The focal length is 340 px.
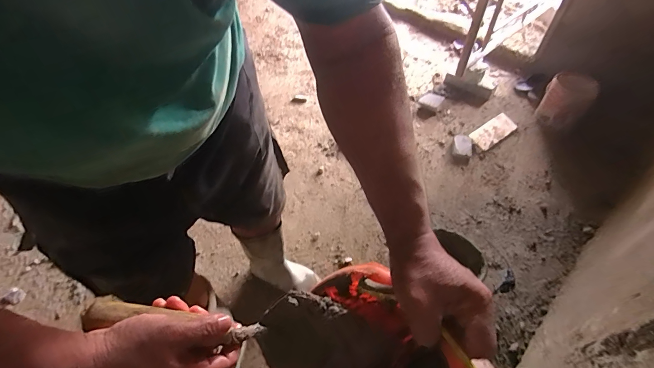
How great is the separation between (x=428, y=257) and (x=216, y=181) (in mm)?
350

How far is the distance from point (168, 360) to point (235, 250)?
920 mm

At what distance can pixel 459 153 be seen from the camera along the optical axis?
1.49m

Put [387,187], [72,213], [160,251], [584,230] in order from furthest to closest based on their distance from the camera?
[584,230] > [160,251] > [72,213] > [387,187]

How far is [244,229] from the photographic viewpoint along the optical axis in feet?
2.73

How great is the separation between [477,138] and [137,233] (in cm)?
140.4

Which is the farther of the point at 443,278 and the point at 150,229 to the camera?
the point at 150,229

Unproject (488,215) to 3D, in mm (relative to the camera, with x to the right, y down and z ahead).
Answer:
(614, 118, 1304)

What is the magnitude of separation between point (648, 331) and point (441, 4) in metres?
2.44

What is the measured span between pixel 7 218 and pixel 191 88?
142.6 cm

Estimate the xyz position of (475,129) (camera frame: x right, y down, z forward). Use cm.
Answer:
(68.3, -25.1, 158.5)

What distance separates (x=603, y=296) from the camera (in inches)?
31.95

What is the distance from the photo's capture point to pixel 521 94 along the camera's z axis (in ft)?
5.72

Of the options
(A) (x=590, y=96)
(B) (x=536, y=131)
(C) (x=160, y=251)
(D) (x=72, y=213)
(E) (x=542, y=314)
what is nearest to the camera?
(D) (x=72, y=213)

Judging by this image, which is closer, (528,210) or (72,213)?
(72,213)

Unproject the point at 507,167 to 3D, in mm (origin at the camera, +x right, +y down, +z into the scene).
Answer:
(759, -68, 1449)

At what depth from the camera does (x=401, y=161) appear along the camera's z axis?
0.34 m

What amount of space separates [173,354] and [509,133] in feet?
5.43

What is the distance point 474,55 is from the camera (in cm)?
174.6

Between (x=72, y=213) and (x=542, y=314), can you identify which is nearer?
(x=72, y=213)

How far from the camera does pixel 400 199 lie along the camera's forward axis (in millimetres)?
342

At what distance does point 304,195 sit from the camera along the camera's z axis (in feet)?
4.43

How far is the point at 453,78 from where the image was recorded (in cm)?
178.0
